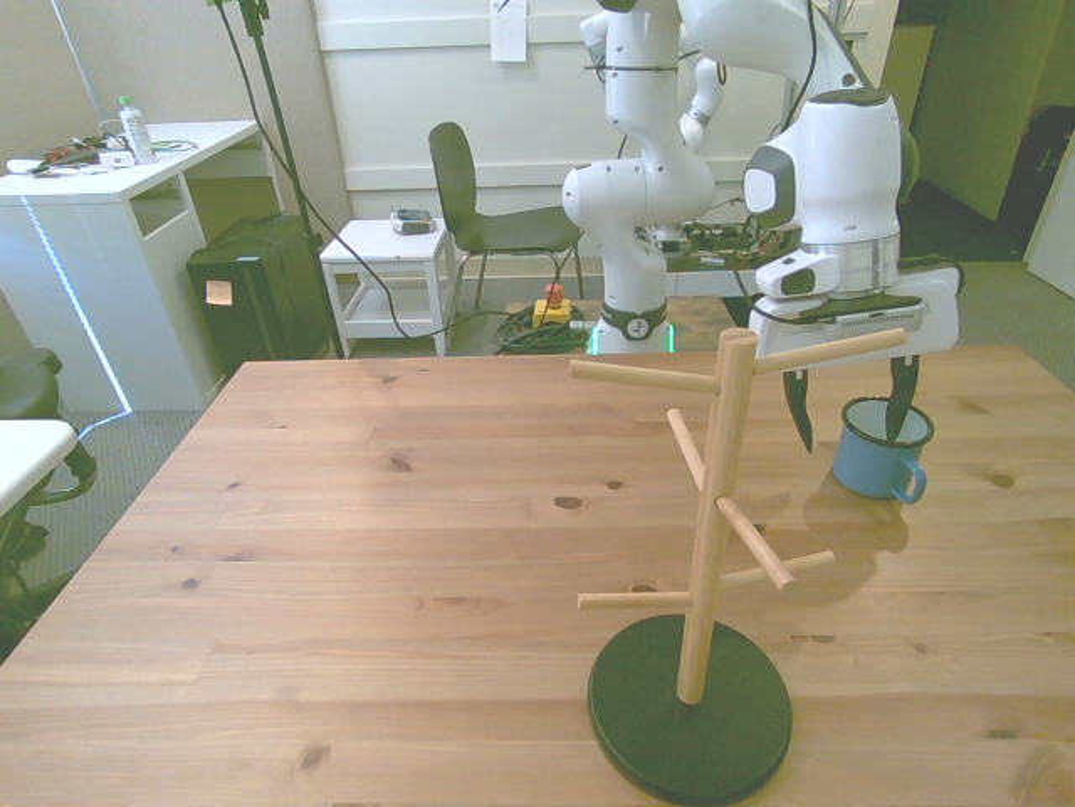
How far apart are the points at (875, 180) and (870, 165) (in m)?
0.01
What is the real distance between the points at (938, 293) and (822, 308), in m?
0.11
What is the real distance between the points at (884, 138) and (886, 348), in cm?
19.9
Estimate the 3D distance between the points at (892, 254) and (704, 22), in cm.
34.4
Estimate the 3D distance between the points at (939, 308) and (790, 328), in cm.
13.9
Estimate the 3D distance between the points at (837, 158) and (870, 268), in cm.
10.3
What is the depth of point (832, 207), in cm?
60.4
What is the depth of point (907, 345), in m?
0.65
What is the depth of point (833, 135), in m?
0.58
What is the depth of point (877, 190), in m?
0.59
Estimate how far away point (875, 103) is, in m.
0.57
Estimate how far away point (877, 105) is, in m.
0.57
